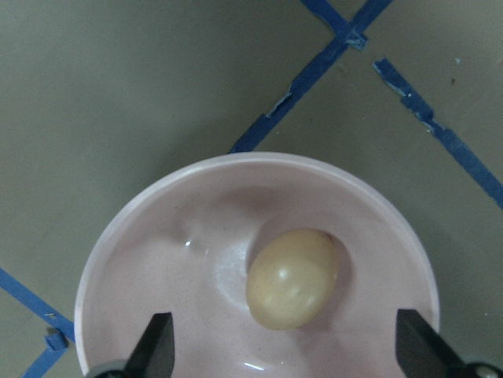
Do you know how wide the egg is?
about 4.7 cm

